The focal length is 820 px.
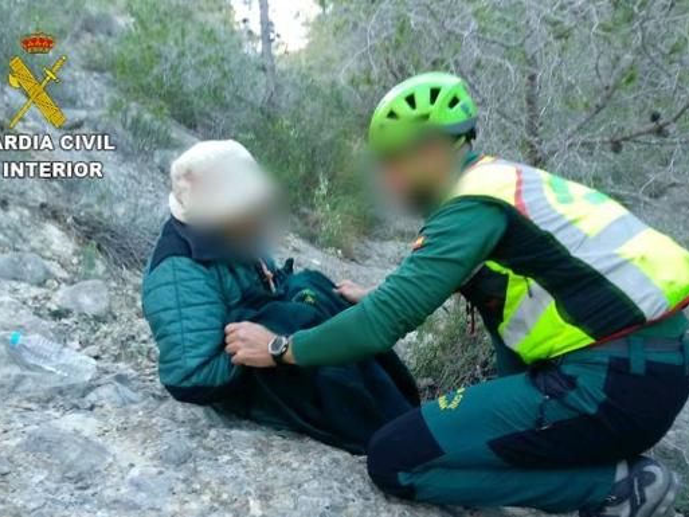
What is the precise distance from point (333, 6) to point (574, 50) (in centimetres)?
145

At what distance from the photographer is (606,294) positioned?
210 cm

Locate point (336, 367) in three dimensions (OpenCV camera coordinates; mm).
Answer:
(-25, 342, 2585)

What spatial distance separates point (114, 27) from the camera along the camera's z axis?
888 centimetres

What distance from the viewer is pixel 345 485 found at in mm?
2436

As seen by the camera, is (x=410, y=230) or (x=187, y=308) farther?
(x=410, y=230)

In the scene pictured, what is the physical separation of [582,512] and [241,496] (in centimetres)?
99

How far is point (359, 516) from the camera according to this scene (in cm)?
234

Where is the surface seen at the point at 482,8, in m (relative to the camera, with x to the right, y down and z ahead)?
(0.65, -1.17, 3.83)

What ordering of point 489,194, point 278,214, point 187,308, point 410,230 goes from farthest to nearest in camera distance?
point 410,230
point 278,214
point 187,308
point 489,194

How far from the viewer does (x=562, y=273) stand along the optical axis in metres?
2.12

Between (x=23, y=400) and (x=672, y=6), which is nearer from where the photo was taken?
(x=23, y=400)

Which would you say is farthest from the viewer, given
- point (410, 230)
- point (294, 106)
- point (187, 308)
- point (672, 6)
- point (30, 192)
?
point (294, 106)

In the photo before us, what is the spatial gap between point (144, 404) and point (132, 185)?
107 inches

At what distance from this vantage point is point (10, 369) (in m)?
2.78

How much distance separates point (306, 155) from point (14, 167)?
253 cm

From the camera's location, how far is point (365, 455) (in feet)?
8.66

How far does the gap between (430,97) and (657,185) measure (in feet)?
7.48

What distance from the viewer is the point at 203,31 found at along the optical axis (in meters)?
7.66

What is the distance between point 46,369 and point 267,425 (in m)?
0.79

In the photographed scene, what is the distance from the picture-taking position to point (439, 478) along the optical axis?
7.64ft

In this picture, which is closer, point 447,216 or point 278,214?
point 447,216

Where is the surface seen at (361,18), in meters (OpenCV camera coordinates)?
(0.09, -1.27, 4.35)
